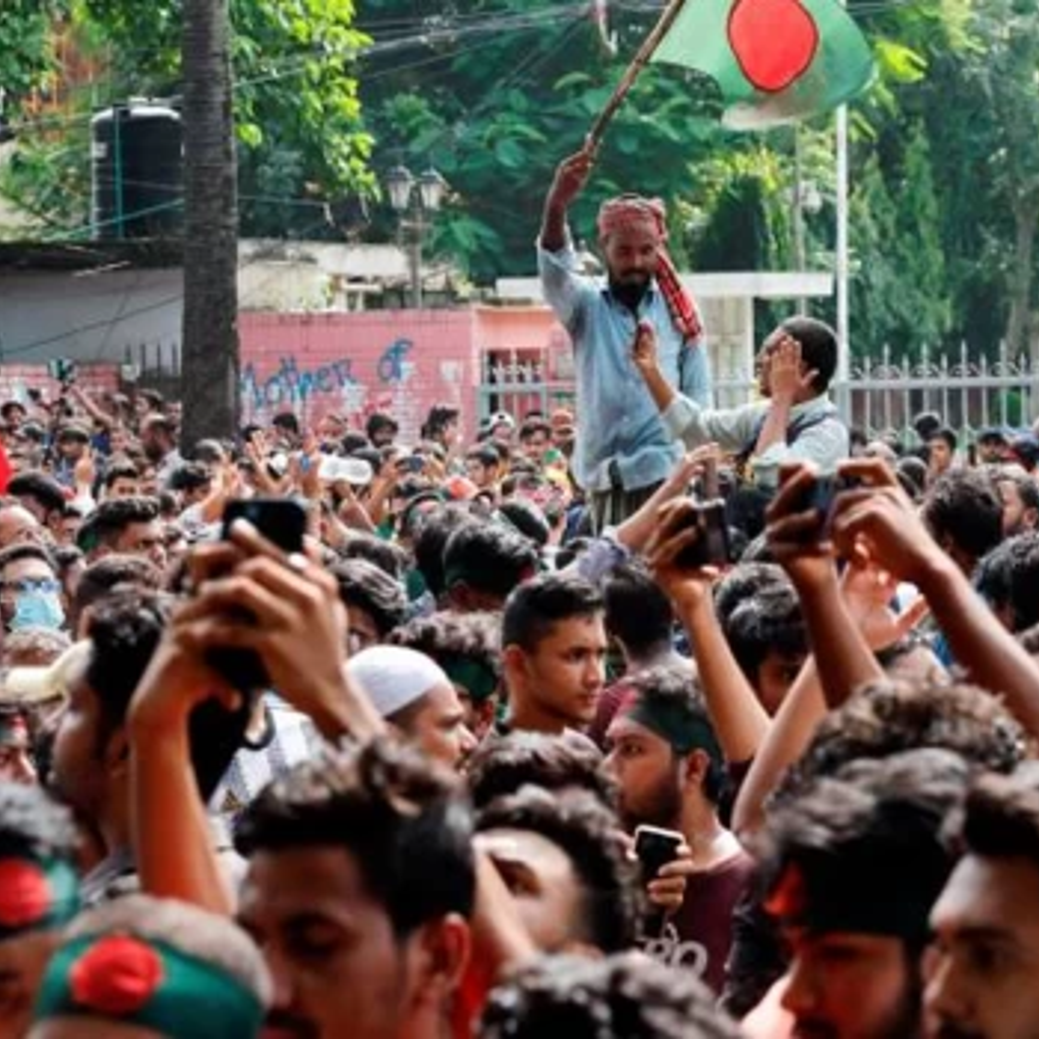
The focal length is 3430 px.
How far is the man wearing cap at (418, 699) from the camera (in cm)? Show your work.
Endpoints: (358, 651), (462, 762)
True size ≈ 27.3 cm
Size in pixels = √((462 - 358)² + (762 - 651)²) = 152 px
Distance from the camera = focal length · true size / size in pixels = 3430 · 27.3 / 152 = 616.0 cm
